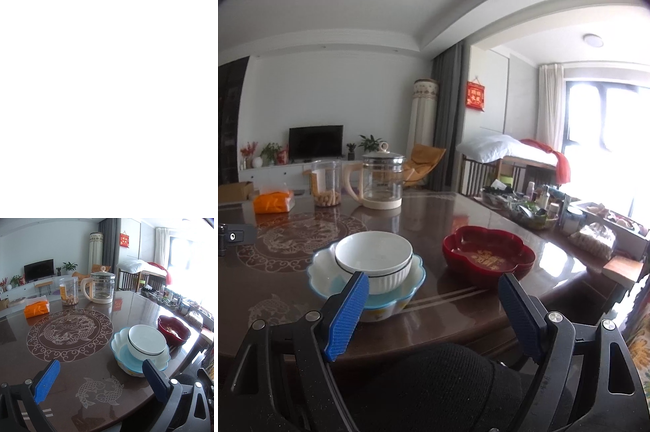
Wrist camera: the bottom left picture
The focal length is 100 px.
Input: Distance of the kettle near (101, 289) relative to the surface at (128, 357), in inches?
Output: The surface at (128, 357) and the kettle near (101, 289) are 17.0 inches apart.
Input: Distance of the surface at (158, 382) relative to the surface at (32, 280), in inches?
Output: The surface at (32, 280) and the surface at (158, 382) are 124.7 inches apart.
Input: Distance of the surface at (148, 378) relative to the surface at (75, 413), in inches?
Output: The surface at (75, 413) and the surface at (148, 378) are 7.2 inches apart.
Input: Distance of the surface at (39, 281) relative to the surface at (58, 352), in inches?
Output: The surface at (58, 352) and the surface at (39, 281) are 107.5 inches apart.
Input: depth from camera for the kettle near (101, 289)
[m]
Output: The kettle near (101, 289) sits 0.568 metres from the camera.
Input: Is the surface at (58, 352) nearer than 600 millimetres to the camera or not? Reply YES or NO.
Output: YES.
